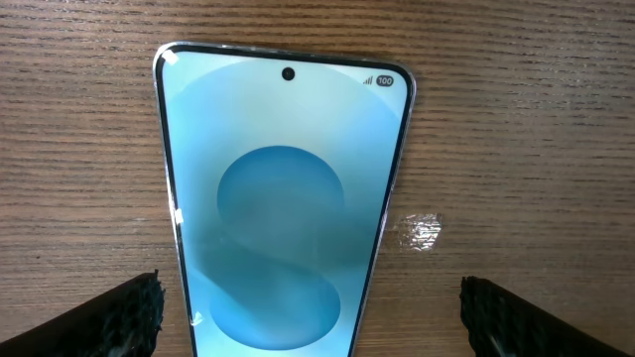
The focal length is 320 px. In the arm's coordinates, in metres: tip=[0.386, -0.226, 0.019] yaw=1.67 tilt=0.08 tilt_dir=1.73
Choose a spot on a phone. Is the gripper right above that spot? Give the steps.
Phone: pixel (285, 120)
Spot straight below the gripper: (310, 246)
Offset right in the image ≈ -0.007 m
Offset up in the image ≈ 0.046 m
Image right, in the arm's axes = (cos(yaw), sin(yaw)) = (cos(1.67), sin(1.67)) = (-0.099, 0.995)
Image up, in the arm's axes = (-sin(yaw), cos(yaw)) = (-0.995, -0.099)
Move = offset right · image right + offset up · image up = -0.007 · (-0.099, 0.995) + 0.046 · (-0.995, -0.099) = (-0.045, -0.012) m
Target = tip + move = (0.386, -0.226) + (-0.045, -0.012) = (0.341, -0.238) m
Distance to move = √((-0.045)² + (-0.012)²) = 0.047 m
Lined up (within 0.02 m)? 0.047 ≥ 0.02, so no
